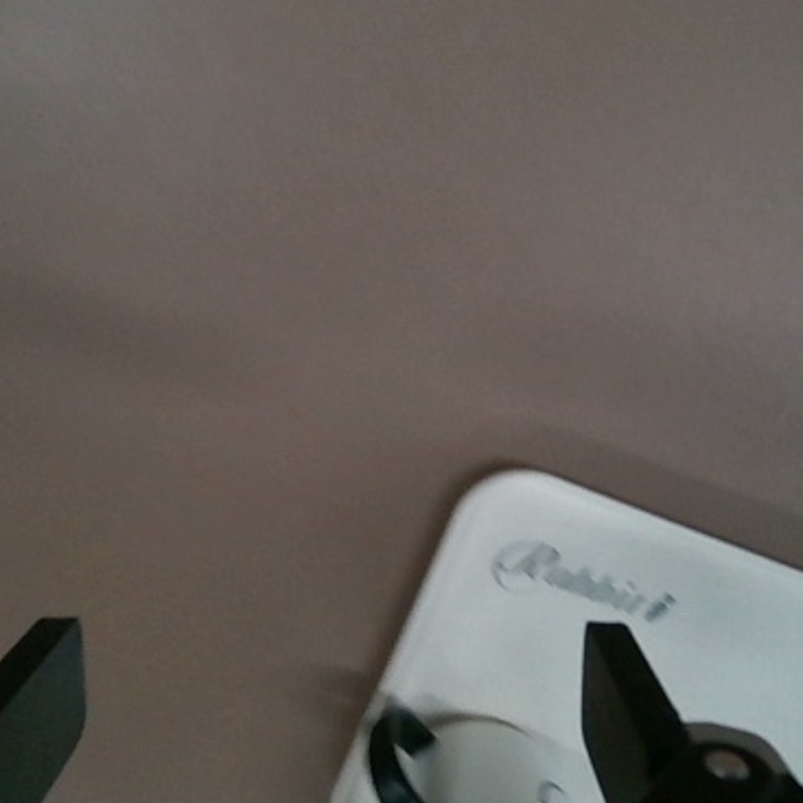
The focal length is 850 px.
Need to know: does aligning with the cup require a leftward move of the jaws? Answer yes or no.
No

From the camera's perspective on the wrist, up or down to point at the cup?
Down

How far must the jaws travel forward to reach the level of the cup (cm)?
18.1 centimeters

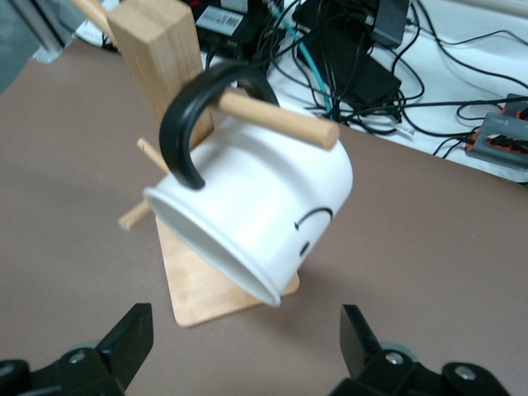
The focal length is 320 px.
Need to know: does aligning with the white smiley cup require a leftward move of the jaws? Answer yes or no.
No

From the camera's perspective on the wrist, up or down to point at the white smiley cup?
Up

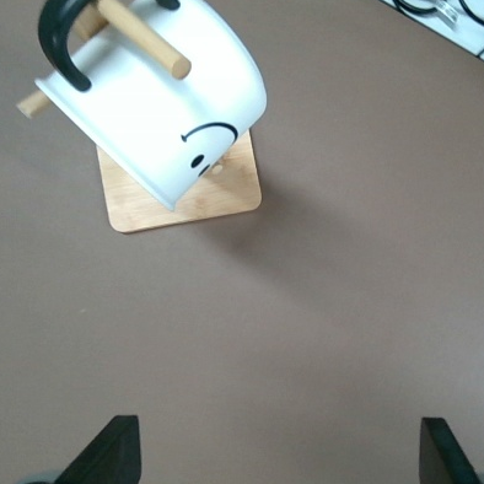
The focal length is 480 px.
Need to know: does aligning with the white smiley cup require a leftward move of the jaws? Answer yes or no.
Yes

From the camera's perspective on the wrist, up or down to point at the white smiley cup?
Up

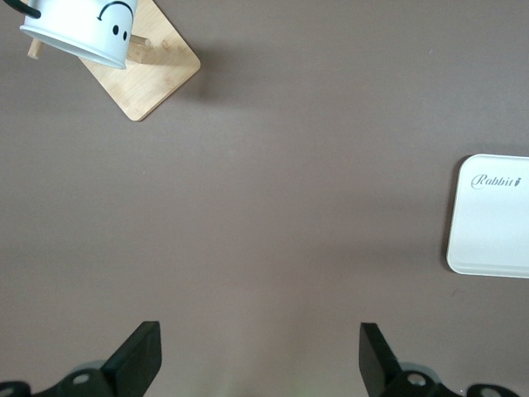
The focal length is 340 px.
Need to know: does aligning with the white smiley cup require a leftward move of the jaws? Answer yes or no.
Yes

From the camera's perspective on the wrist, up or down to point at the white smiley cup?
Up

